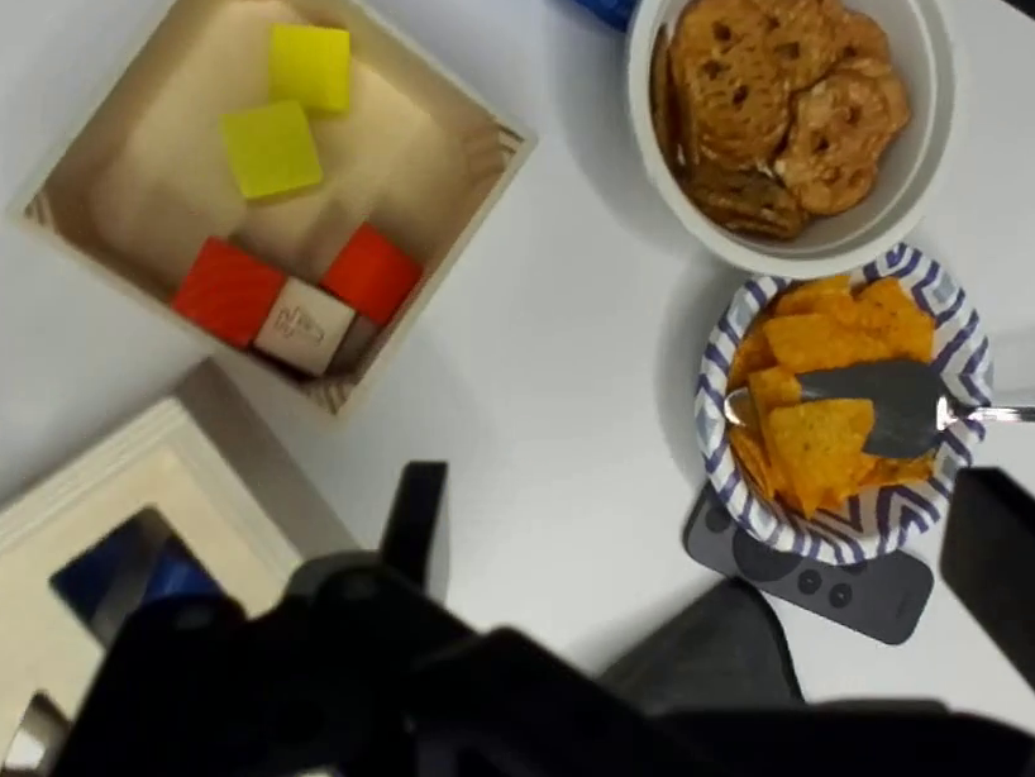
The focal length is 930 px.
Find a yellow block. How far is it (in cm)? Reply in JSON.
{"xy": [305, 47], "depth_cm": 35.2}
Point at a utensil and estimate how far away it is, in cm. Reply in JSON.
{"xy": [901, 385], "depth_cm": 43.5}
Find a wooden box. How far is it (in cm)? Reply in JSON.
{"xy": [132, 195], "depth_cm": 37.0}
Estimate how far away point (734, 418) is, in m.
0.43
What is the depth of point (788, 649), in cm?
46.5
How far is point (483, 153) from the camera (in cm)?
37.3
